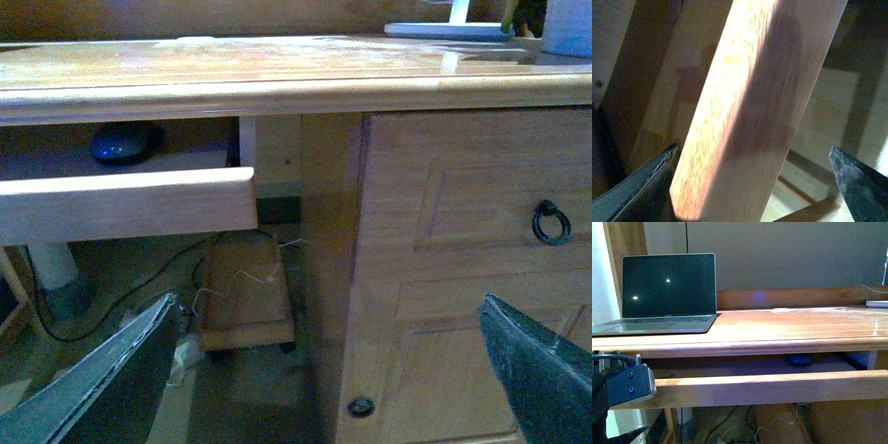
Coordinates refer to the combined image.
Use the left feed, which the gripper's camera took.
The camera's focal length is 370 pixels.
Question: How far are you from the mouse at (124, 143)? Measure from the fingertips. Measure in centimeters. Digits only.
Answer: 28

